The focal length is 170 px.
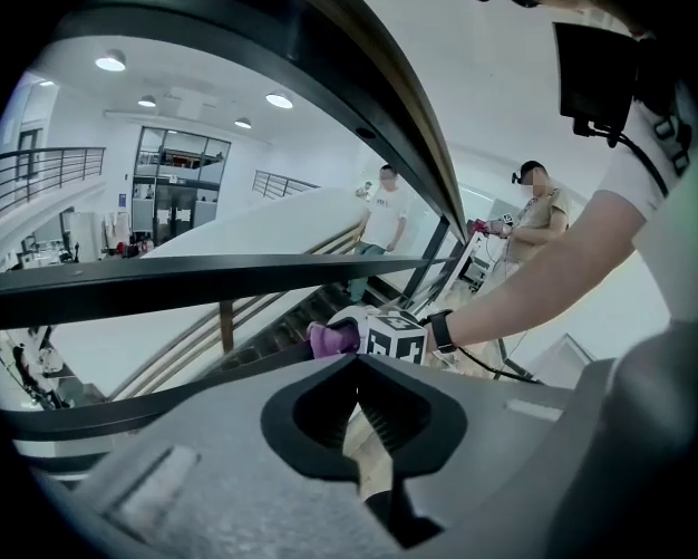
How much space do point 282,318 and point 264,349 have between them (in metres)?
0.460

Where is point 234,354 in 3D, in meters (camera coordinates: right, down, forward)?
(-1.410, 0.933, 1.774)

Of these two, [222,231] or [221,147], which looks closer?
[222,231]

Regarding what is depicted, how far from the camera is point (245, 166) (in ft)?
16.526

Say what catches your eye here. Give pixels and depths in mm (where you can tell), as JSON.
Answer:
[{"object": "cloth", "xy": [327, 339], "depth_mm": 322}, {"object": "handrail", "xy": [217, 282]}]

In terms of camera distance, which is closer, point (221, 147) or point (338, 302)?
point (338, 302)

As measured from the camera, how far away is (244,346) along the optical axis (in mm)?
1854

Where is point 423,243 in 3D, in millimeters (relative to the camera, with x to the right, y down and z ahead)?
(1719, -823, 3649)

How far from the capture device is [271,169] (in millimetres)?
4792

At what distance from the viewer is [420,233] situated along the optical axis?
11.946ft

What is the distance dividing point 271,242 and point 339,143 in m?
2.876

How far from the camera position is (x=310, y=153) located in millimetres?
3530

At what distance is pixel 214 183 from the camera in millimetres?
4773

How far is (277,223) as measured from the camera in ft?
5.154

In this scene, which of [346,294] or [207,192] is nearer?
[346,294]

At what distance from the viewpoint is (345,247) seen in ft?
8.104

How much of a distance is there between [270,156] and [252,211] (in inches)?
214.88

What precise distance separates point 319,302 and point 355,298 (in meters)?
0.495
